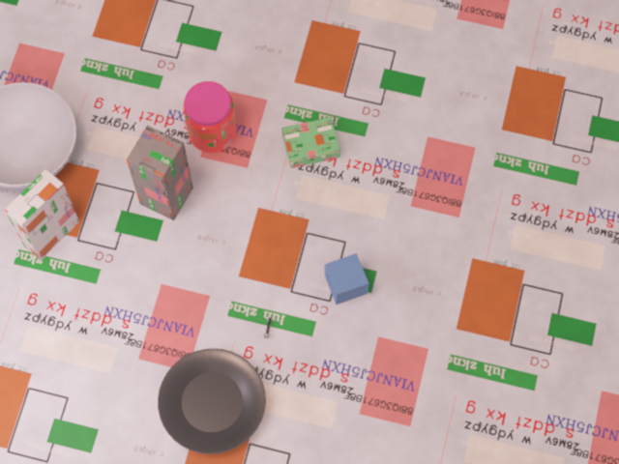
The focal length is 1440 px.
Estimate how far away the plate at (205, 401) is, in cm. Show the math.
True size ~ 17.6 cm
Opposite edges: (158, 401), (265, 401)
Size in the image = 265 - 158 = 107 px
Depth = focal length * true size / size in the image = 1440 * 17.6 / 107 = 236.9 cm
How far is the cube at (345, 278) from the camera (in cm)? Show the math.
True size ~ 7.1 cm
Opposite edges: (339, 259), (353, 298)
Size in the image = sqrt((353 - 339)**2 + (298 - 259)**2) = 41 px
Depth = focal length * true size / size in the image = 1440 * 7.1 / 41 = 249.4 cm
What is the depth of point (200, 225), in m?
2.474
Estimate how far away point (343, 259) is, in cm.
239.1
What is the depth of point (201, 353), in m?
2.379
